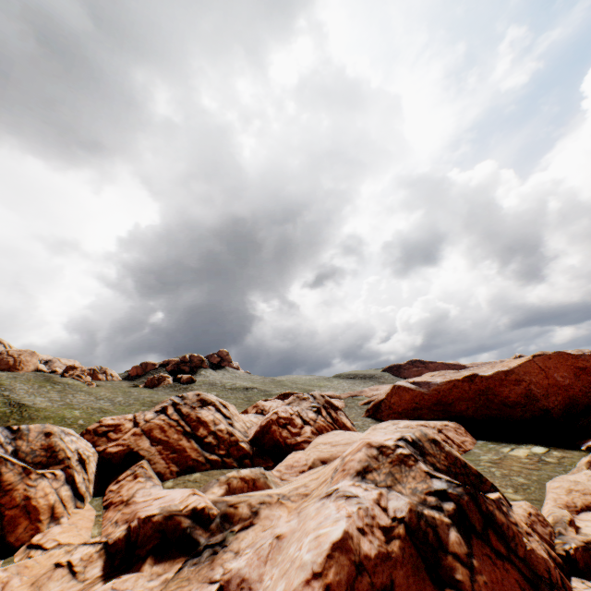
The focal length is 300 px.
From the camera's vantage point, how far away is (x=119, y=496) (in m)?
22.4

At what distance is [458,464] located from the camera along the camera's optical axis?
16844 mm

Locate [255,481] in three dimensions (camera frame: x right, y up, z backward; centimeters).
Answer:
(-305, -1412, -2242)

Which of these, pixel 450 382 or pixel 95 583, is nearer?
pixel 95 583

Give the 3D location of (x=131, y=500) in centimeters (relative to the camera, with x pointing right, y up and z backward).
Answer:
(-1178, -1470, -2123)

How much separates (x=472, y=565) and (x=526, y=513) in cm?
771

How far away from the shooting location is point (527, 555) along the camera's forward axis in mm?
12320

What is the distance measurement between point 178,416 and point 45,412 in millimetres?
26614

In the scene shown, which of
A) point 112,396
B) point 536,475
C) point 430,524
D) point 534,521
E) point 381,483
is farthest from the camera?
point 112,396

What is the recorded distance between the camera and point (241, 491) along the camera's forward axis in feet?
69.4

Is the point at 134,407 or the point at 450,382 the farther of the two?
the point at 134,407

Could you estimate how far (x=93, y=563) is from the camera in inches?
605

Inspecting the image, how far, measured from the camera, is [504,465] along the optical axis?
2798cm

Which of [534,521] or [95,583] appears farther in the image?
[534,521]

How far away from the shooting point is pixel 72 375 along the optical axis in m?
67.9

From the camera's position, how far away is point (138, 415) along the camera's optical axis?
32.0 m

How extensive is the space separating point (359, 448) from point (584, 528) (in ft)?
41.3

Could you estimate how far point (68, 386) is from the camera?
60.7 m

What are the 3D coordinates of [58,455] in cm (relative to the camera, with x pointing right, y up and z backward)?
(-1790, -1211, -2233)

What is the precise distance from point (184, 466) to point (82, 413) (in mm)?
29185

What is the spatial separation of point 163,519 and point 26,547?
28.7 feet

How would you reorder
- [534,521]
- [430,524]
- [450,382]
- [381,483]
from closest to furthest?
1. [430,524]
2. [381,483]
3. [534,521]
4. [450,382]

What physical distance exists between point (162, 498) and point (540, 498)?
27218mm
